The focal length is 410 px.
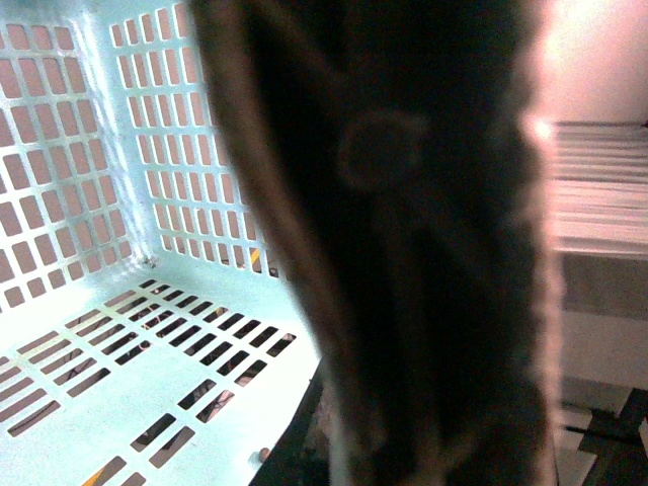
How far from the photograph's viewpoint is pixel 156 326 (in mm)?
270

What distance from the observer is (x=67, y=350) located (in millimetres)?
258

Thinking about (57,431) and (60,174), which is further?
(60,174)

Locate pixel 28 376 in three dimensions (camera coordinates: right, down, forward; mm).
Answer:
(-209, 90, 284)

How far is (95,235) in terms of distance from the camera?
0.32 metres

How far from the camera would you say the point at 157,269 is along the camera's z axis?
0.32m

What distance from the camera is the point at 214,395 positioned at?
25.9 cm

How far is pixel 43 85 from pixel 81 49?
0.03 metres

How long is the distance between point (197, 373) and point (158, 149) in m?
0.16

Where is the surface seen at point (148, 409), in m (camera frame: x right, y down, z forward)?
(-0.092, 0.084, 0.210)

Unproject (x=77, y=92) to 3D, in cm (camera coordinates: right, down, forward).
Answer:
(-16.3, -10.3, 26.5)

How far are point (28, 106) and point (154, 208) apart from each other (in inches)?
3.79

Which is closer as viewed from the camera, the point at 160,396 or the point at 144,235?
the point at 160,396

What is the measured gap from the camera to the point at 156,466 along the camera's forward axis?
22.1cm

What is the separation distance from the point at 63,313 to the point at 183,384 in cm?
11.6

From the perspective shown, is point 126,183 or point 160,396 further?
point 126,183

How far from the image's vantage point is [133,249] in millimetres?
324

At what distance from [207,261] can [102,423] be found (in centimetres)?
12.4

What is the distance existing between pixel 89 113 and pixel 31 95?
33mm

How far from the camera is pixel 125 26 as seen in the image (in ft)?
0.81

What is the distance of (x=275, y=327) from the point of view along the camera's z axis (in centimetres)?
24.1
